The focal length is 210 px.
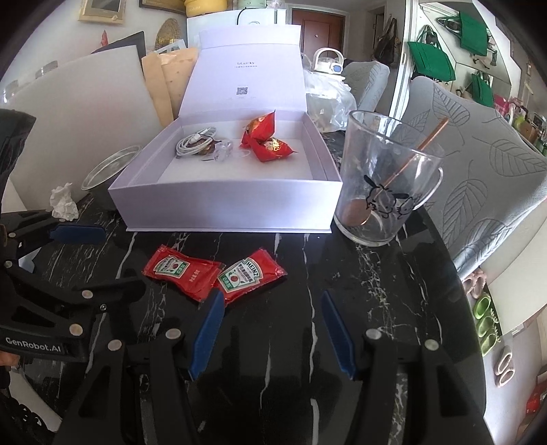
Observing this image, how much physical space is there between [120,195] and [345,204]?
0.21 metres

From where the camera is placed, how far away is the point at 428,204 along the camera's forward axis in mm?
343

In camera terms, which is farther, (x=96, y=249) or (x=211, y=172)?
(x=211, y=172)

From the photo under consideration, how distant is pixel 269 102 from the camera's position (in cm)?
30.5

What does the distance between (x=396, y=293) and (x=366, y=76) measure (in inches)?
25.48

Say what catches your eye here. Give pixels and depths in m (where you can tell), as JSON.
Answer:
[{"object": "open lilac box", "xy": [225, 208], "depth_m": 0.183}, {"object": "copper spoon", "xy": [357, 212], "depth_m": 0.170}, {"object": "grey chair", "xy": [485, 164]}]

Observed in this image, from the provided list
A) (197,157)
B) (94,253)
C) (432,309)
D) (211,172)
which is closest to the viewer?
(432,309)

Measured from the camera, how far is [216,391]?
0.11 metres

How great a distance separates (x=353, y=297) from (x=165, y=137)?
0.33m

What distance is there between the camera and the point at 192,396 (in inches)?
4.15

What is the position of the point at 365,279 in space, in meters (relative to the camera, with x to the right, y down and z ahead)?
(0.083, 0.038, 0.170)

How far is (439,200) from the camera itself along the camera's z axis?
0.32m

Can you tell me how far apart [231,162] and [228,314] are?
8.51 inches

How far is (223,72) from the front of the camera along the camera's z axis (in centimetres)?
31.1

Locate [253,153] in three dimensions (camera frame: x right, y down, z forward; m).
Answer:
(-0.028, -0.128, 0.303)

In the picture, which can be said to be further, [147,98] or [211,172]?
[147,98]

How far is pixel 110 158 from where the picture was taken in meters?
0.23

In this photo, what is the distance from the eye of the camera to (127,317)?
0.14m
